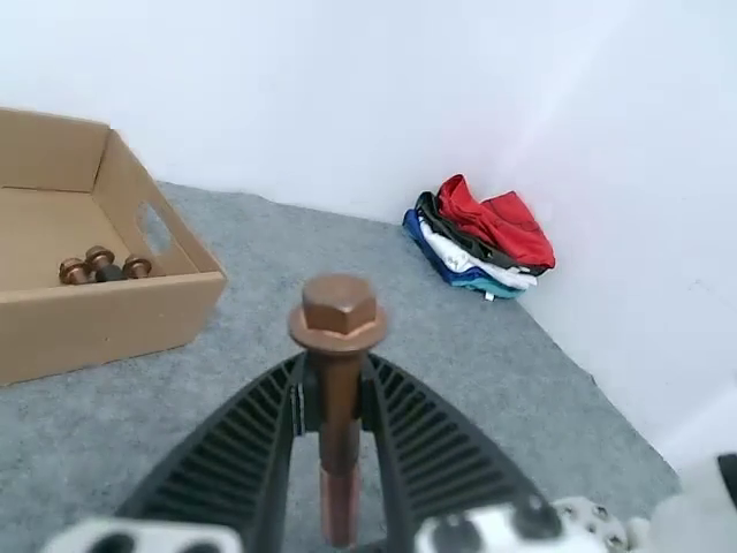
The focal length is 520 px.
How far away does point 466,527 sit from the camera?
7.2 centimetres

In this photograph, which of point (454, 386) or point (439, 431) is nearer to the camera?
point (439, 431)

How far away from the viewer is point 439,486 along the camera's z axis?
3.32 inches

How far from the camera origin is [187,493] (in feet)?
0.273

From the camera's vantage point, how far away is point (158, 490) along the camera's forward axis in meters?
0.084

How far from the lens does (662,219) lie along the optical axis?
59.6cm

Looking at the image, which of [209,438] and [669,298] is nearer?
[209,438]

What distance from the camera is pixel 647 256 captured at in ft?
1.983

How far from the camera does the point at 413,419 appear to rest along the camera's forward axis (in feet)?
0.329

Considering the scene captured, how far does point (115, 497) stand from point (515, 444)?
345 millimetres

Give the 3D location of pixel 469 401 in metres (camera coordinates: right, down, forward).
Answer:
(0.098, 0.113, 0.463)

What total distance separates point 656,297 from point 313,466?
469mm

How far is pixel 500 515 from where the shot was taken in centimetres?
7.3

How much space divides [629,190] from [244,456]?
0.644 metres

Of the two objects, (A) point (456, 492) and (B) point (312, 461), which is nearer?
(A) point (456, 492)

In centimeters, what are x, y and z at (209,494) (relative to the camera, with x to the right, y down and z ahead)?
(-2.4, 3.5, 8.3)
